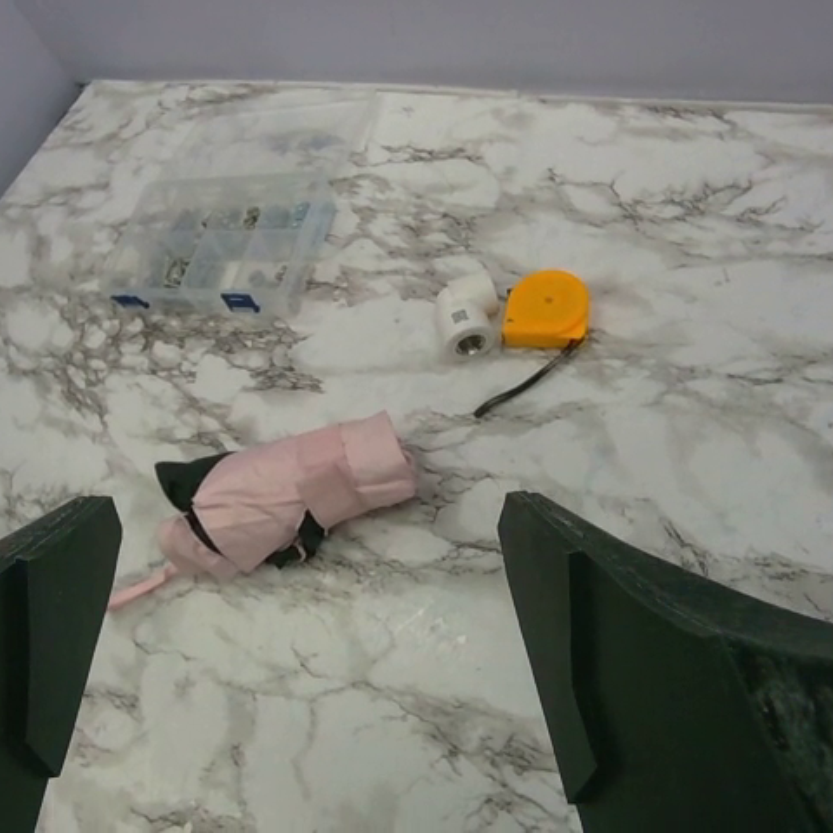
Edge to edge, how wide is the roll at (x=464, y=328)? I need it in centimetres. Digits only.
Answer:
3.5
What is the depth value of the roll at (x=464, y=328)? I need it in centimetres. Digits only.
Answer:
47.4
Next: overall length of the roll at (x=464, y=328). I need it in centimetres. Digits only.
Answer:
5.2
